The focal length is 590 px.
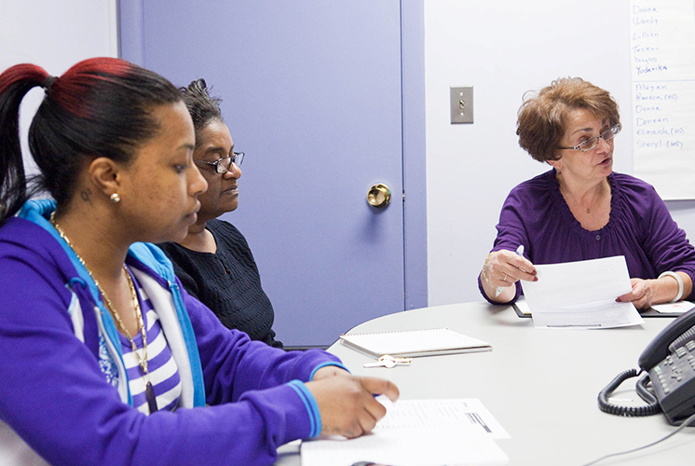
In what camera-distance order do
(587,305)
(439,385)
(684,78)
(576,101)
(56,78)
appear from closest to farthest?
(56,78) → (439,385) → (587,305) → (576,101) → (684,78)

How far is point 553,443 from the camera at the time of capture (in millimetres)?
756

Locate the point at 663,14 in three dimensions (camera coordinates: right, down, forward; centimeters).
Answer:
(132, -91, 246)

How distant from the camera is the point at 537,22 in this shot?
2.49 metres

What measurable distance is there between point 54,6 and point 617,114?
1904 mm

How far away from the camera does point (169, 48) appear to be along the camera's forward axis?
2.49 meters

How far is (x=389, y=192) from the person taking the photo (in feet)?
8.24

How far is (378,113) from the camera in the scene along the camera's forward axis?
8.18ft

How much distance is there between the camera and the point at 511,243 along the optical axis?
1.79 m

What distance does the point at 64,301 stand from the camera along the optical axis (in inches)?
27.1

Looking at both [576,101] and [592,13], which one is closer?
[576,101]

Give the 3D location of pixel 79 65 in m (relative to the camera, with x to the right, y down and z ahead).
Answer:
(-0.35, -0.22, 0.77)

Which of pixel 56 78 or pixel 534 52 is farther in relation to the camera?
pixel 534 52

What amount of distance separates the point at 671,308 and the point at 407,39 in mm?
1499

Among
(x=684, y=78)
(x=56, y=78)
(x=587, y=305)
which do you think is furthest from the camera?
(x=684, y=78)

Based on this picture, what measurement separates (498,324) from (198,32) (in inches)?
70.4

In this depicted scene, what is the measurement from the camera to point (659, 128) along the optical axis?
248cm

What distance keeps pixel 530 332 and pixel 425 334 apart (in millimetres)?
246

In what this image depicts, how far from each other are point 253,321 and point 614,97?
1.90m

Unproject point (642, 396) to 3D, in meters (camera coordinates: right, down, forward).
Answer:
(0.44, 0.24, 0.88)

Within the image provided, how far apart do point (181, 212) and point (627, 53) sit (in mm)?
2314

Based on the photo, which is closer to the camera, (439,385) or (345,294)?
(439,385)

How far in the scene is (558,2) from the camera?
2.48 meters
